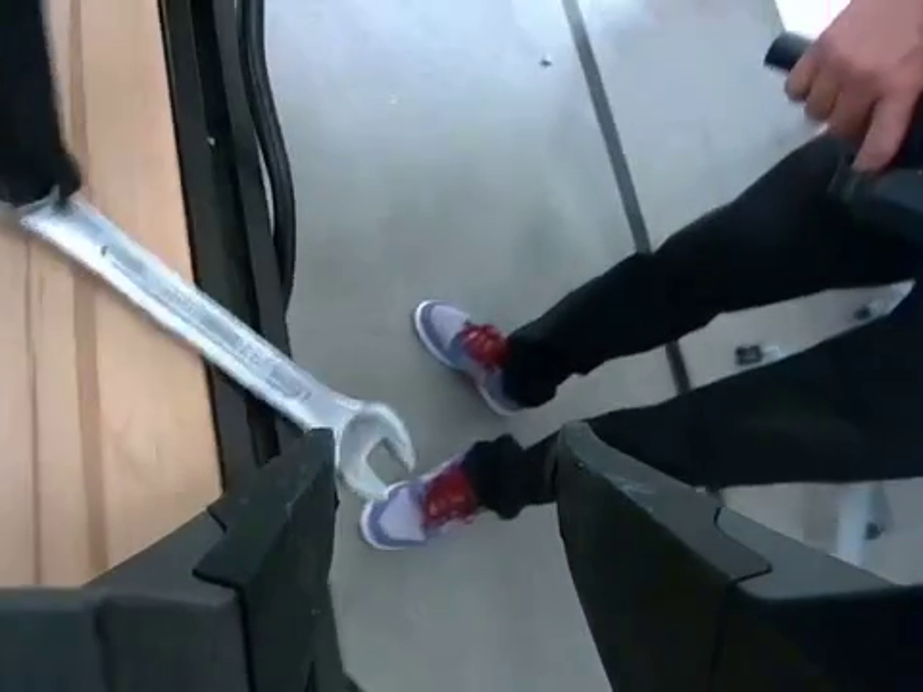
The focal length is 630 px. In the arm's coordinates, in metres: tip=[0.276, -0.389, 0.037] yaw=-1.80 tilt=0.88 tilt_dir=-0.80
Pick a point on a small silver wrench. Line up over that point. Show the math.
Small silver wrench: pixel (66, 222)
Going straight down, the gripper lands at: (338, 489)
Gap right in the image ≈ -0.065 m
Gap up in the image ≈ 0.049 m
Image right, in the arm's axes = (cos(yaw), sin(yaw)) = (cos(-1.80), sin(-1.80)) = (-0.227, -0.974)
Image up, in the arm's axes = (-sin(yaw), cos(yaw)) = (0.974, -0.227)
Move = gap right · image right + gap up · image up = -0.065 · (-0.227, -0.974) + 0.049 · (0.974, -0.227) = (0.062, 0.052) m
Target = tip + move = (0.276, -0.389) + (0.062, 0.052) = (0.338, -0.337) m
Length of the move = √(0.062² + 0.052²) = 0.081 m
Lined up before the move (within 0.02 m)? 0.081 ≥ 0.02, so no
